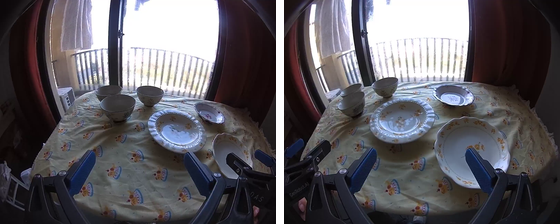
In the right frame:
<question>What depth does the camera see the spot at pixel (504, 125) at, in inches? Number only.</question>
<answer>12.4</answer>
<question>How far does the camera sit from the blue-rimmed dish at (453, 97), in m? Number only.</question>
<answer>0.444</answer>
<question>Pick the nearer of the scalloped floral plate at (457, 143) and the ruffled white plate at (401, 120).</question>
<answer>scalloped floral plate</answer>
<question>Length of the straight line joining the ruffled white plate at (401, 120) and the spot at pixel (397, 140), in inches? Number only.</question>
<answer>4.2</answer>
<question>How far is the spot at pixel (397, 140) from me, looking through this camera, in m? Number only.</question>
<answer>0.256</answer>
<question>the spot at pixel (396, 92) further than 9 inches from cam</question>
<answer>yes</answer>
